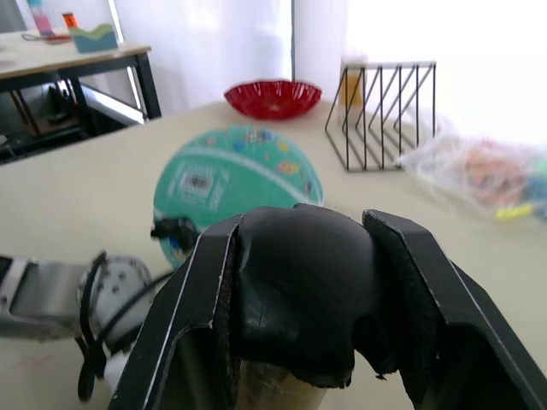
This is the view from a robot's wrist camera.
Q1. Next: depth of the spot at (273, 89) minus depth of the spot at (160, 216). I need it in centimeters. Reply in plain English.
A1. Roughly 64.9cm.

Q2. Next: depth of the spot at (114, 301) minus depth of the spot at (236, 272). I need it in centimeters. Reply in plain English.
A2. Roughly 19.3cm.

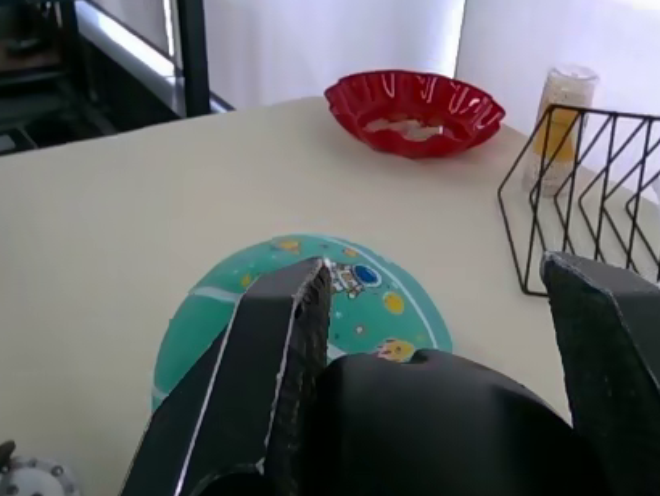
Q3. Next: depth of the spot at (546, 226) minus depth of the spot at (512, 400). I need it in centimeters. Reply in plain English.
A3. Roughly 60.9cm.

Q4. Next: depth of the spot at (647, 0) minus depth of the spot at (625, 327). I need it in centimeters. Reply in plain English.
A4. Roughly 71.4cm.

